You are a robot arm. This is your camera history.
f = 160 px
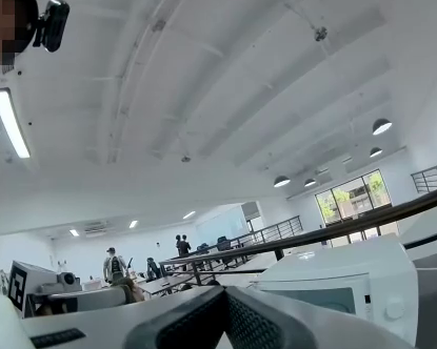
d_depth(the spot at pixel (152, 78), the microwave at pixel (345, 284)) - 2.25 m.
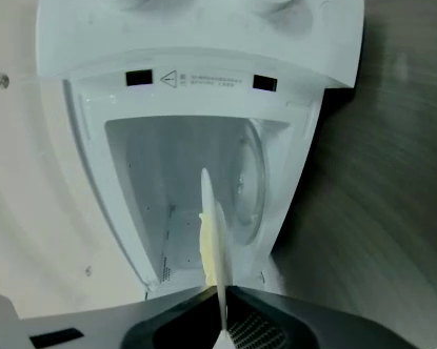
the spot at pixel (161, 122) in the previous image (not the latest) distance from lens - 3.47 m.
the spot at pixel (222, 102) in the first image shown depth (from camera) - 3.53 m.
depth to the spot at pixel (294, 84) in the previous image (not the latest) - 3.32 m.
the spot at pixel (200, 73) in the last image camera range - 0.12 m.
